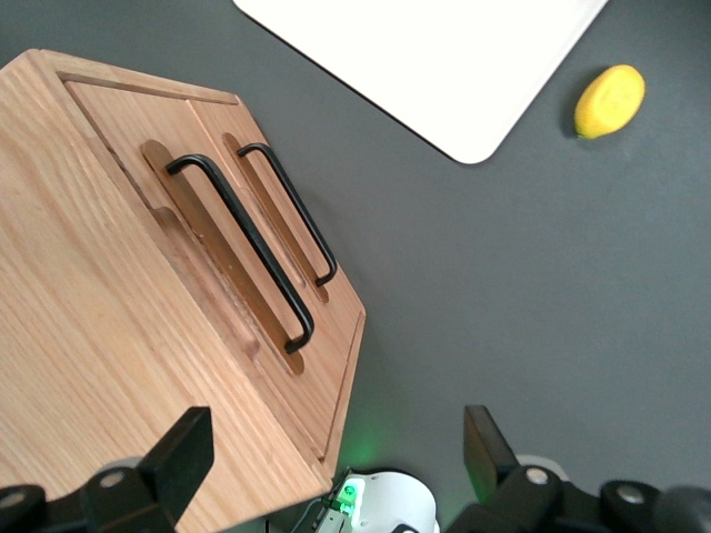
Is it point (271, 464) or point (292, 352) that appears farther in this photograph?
point (292, 352)

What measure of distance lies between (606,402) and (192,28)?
0.766 metres

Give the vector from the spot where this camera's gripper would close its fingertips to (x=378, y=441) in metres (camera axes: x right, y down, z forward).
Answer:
(0.038, 0.232, 0.543)

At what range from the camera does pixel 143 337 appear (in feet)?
0.916

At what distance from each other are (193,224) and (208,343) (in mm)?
87

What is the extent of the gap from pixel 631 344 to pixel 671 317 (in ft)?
0.205

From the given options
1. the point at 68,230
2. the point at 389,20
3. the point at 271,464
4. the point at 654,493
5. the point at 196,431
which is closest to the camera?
the point at 654,493

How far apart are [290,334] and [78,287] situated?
0.521 ft

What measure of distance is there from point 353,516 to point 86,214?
594 mm

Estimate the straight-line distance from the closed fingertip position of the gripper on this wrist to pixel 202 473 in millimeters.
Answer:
47

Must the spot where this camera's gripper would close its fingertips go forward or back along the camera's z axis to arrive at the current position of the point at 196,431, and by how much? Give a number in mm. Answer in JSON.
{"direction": "back", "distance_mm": 26}

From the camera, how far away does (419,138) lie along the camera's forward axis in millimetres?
540

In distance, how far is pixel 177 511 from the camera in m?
0.117

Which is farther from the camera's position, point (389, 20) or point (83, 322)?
point (389, 20)

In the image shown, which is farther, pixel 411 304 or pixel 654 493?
pixel 411 304

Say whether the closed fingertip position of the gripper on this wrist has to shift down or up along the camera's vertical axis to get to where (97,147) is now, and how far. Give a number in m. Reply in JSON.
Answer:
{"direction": "up", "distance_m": 0.124}

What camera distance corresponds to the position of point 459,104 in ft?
1.707

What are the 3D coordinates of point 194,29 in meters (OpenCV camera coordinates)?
(-0.206, -0.296, 0.527)

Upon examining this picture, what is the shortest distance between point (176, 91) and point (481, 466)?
397 millimetres

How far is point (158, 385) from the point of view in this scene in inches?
11.41

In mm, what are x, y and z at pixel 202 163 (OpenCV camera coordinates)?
(-110, -72, 297)

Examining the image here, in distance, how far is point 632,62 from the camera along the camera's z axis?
19.20 inches

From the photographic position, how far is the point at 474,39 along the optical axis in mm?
497

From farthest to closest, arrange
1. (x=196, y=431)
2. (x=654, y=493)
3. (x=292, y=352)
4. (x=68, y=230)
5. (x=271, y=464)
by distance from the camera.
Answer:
(x=292, y=352) > (x=271, y=464) > (x=68, y=230) > (x=196, y=431) > (x=654, y=493)

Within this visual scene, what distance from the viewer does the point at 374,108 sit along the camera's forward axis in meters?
0.534

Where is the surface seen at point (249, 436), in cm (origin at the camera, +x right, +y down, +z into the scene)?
(-7.7, 11.7, 29.3)

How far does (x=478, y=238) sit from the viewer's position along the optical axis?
1.877ft
